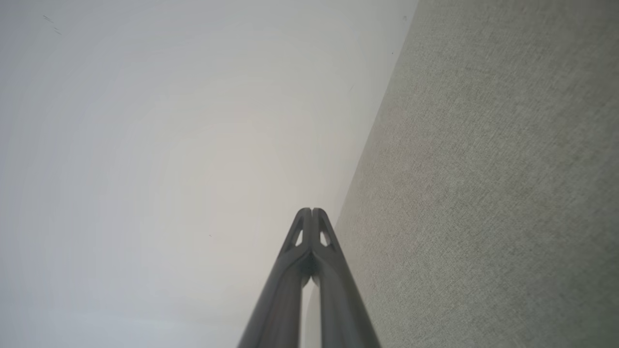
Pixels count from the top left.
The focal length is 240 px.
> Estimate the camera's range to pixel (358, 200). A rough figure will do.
Approximately 38 cm
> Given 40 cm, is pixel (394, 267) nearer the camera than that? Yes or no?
Yes
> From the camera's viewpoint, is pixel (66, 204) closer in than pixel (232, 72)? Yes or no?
No
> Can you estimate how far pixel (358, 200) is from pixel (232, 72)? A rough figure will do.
Approximately 35 cm
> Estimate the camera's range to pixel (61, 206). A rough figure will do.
Approximately 55 cm
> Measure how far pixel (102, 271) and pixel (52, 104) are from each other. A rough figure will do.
Approximately 45 cm
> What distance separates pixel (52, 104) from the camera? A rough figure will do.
Approximately 46 cm
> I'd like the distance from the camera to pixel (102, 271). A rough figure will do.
Approximately 64 cm
